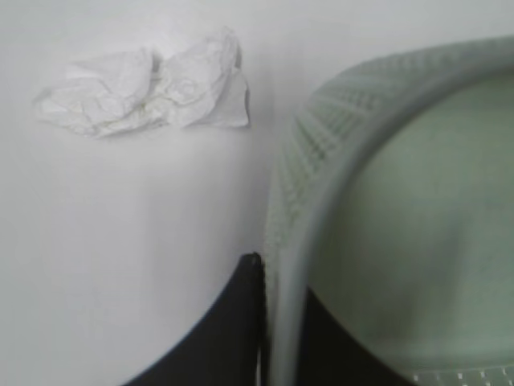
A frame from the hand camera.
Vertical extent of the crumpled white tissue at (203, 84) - 0.03 meters
